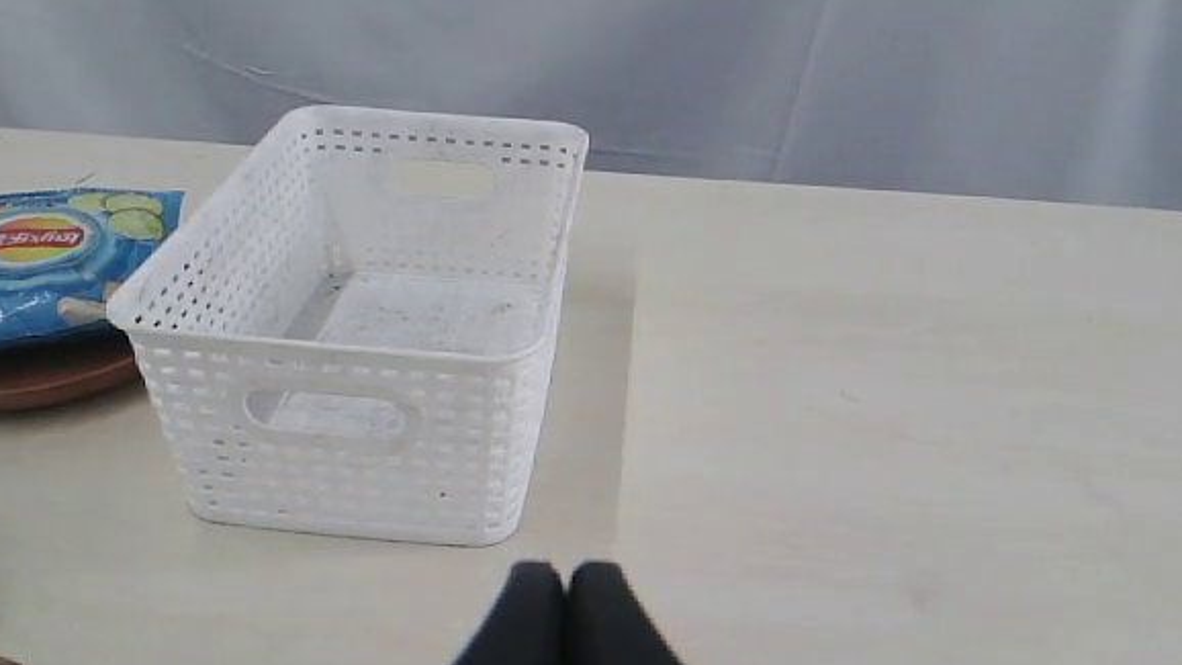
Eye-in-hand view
Of the basket and the chip bag, nearest the camera position is the chip bag.
From the look of it, the plate is 445 mm from the camera.
Measured across, the basket comes to 147 mm.
